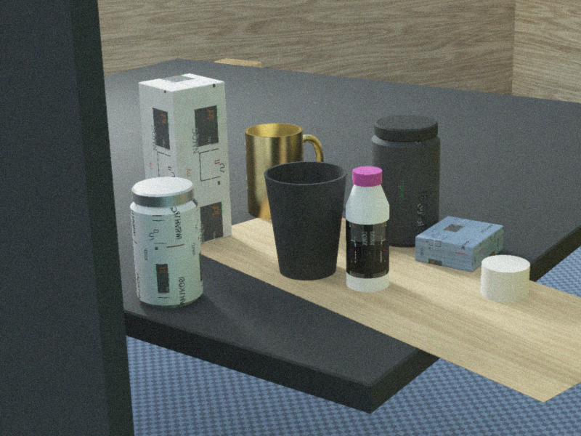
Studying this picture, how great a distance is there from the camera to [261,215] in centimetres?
132.5

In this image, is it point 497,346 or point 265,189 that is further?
point 265,189

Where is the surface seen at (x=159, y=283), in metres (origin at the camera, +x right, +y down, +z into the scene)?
(-0.132, 0.066, 1.052)

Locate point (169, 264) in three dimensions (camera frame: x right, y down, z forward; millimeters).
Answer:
(-121, 46, 1045)

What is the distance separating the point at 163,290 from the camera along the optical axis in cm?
105.4

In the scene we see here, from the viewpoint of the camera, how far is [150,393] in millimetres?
2512

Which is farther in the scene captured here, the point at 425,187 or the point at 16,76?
the point at 425,187

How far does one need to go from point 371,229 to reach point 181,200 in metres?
0.197

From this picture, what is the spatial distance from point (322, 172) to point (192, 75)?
0.697 feet

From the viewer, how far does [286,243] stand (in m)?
1.116

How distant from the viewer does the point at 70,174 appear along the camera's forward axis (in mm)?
576

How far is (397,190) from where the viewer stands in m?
1.187

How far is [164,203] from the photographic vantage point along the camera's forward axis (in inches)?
40.45

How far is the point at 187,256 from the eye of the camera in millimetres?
1051

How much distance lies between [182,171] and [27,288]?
57.9 cm

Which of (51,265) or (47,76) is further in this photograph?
(51,265)

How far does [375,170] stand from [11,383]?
1.670 feet
